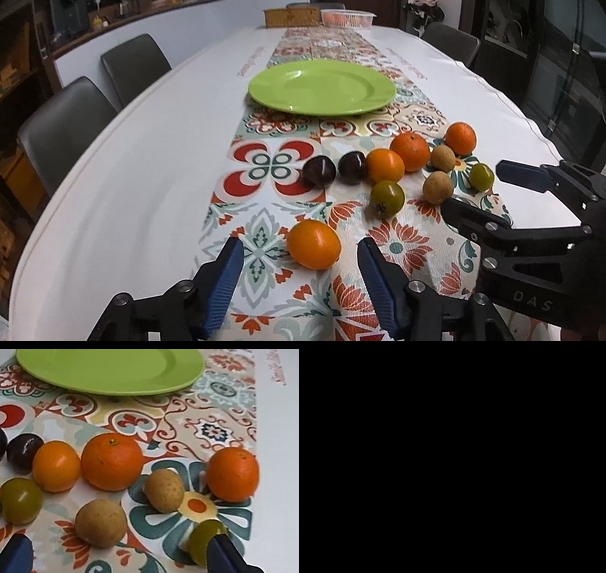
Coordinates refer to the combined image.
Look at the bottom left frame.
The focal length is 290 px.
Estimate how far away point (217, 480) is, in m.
0.187
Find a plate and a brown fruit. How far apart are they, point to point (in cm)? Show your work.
Plate: at (109, 355), depth ≈ 33.3 cm
Brown fruit: at (101, 523), depth ≈ 15.0 cm
Offset in the image plane ≈ 15.8 cm
Depth offset = 33.3 − 15.0 = 18.3 cm
Distance = √(offset in the image plane² + depth offset²) = √(15.8² + 18.3²) = 24.2 cm
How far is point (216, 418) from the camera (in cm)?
27.1
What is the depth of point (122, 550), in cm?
16.5
